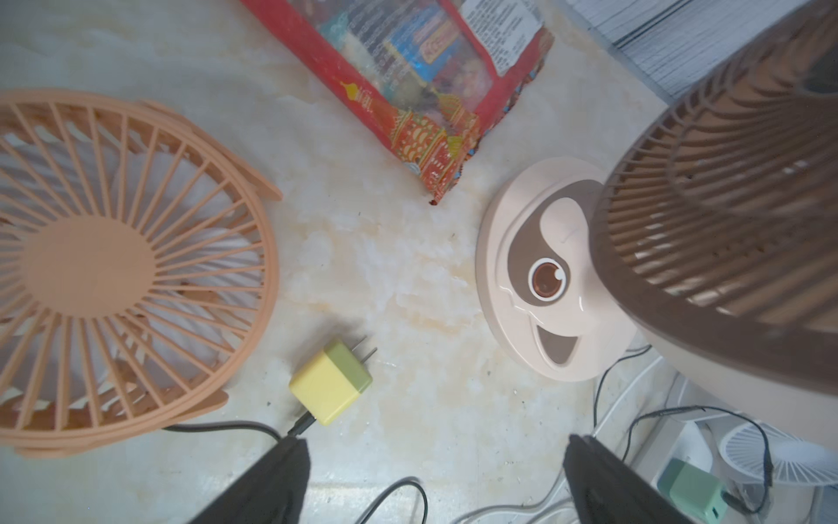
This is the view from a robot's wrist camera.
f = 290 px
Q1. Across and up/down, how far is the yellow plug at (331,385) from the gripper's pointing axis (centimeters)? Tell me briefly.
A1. Shift 6.2 cm to the left and 7.0 cm down.

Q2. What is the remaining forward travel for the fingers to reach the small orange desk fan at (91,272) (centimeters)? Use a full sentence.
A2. Depth-wise, along the approach, the small orange desk fan at (91,272) lies in front of the fingers by 6.4 cm.

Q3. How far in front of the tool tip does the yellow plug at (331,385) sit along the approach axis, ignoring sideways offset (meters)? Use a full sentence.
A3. Moving straight along its axis, the tool tip reaches the level of the yellow plug at (331,385) after 0.081 m.

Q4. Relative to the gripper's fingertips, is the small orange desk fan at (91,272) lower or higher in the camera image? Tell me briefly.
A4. The small orange desk fan at (91,272) is higher in the camera image.

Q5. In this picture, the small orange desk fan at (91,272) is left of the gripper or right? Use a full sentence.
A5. The side of the gripper that the small orange desk fan at (91,272) is on is the left.

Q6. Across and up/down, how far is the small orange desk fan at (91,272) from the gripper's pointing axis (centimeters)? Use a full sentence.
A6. The gripper should go 16.1 cm to the left and 2.2 cm up.

